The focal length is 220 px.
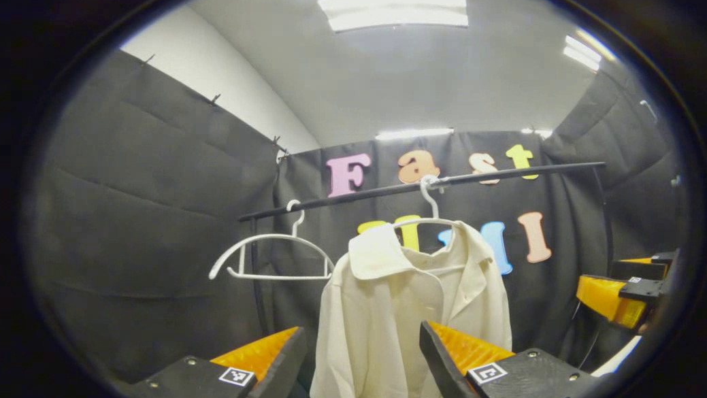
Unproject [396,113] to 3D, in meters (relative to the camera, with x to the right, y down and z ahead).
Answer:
(0.525, -1.217, 2.504)

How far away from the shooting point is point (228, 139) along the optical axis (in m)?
1.087

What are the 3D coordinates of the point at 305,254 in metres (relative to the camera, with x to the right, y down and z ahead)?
(-0.250, 0.323, 1.081)

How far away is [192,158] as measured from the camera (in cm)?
80.5

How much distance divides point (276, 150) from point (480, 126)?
250.4 centimetres

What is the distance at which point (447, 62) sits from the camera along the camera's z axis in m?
1.654

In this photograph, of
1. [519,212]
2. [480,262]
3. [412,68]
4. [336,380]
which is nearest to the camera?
[336,380]

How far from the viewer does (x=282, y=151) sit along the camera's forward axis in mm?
1661

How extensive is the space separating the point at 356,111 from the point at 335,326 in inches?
105.34

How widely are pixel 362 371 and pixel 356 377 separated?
0.58 inches

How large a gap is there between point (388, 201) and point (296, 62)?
1.857m

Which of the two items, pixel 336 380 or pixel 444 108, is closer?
pixel 336 380

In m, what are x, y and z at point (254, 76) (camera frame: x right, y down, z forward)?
(-0.955, -1.371, 1.637)

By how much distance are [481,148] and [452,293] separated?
1092 mm

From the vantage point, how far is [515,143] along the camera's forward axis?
101.6 centimetres

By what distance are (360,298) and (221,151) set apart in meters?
1.142

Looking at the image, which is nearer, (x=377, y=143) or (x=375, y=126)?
(x=377, y=143)

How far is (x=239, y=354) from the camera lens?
0.263 ft

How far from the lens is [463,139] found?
119.0 cm

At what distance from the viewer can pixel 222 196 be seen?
94.2 cm

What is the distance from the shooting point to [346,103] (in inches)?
93.40

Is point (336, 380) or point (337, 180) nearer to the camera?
point (336, 380)

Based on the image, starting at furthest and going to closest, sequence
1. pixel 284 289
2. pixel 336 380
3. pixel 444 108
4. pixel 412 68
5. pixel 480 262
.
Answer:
pixel 444 108 > pixel 412 68 > pixel 284 289 > pixel 480 262 > pixel 336 380
